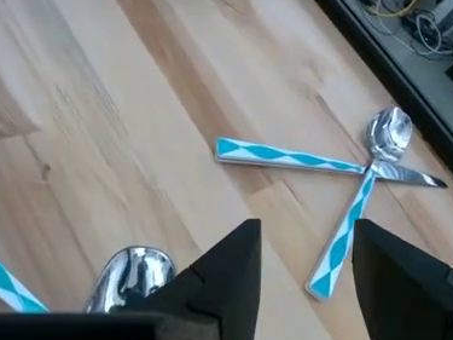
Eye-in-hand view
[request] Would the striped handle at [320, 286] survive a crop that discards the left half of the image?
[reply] Yes
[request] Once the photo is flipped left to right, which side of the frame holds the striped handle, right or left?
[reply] Left
